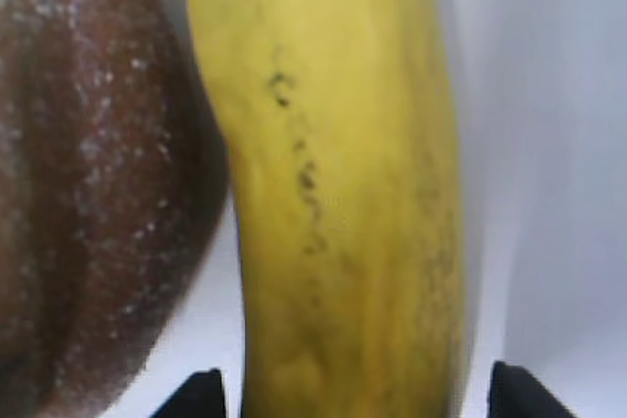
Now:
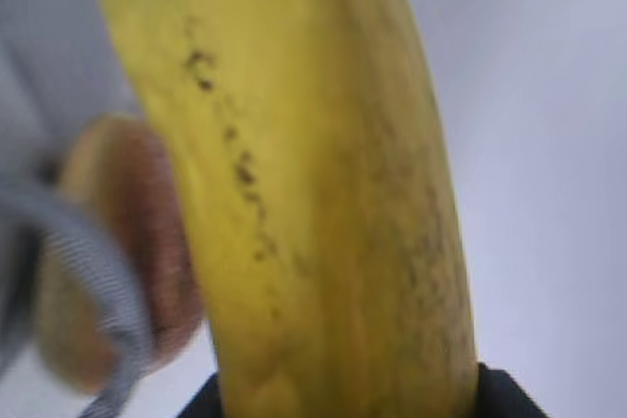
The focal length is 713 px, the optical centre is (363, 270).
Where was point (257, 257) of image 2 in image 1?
moved
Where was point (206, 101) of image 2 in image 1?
moved
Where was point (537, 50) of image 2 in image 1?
out of view
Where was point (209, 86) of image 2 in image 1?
moved
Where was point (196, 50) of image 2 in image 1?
moved
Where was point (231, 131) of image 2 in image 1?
moved
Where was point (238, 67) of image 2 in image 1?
moved
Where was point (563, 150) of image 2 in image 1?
out of view
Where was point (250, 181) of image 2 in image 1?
moved
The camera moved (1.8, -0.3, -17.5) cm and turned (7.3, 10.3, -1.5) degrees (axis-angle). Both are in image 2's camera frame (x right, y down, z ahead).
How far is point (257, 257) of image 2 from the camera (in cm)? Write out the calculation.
Match in image 1: it moved, so can't triangulate
Estimated depth ~ 8.6 cm
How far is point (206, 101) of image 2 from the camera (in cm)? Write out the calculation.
Match in image 1: it moved, so can't triangulate
Estimated depth ~ 8.2 cm
